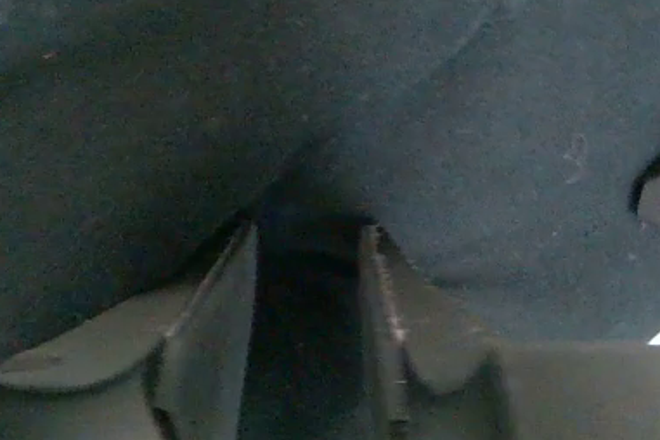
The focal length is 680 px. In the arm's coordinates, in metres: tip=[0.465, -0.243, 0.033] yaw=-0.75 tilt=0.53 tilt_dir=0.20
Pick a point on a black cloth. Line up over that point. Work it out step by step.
Black cloth: pixel (309, 262)
Where the gripper would land: (303, 238)
Gap right in the image ~ 0.001 m
Gap up in the image ~ -0.006 m
Image right, in the arm's axes = (cos(yaw), sin(yaw)) = (cos(-0.75), sin(-0.75)) = (0.732, -0.682)
Image up, in the arm's axes = (-sin(yaw), cos(yaw)) = (0.682, 0.732)
Move = gap right * image right + gap up * image up = 0.001 * (0.732, -0.682) + (-0.006) * (0.682, 0.732) = (-0.003, -0.005) m
New position = tip + move = (0.465, -0.243) + (-0.003, -0.005) = (0.462, -0.248) m
Length of the move = sqrt((-0.003)**2 + (-0.005)**2) = 0.006 m
Lined up before the move (within 0.02 m)? 0.006 < 0.02, so yes
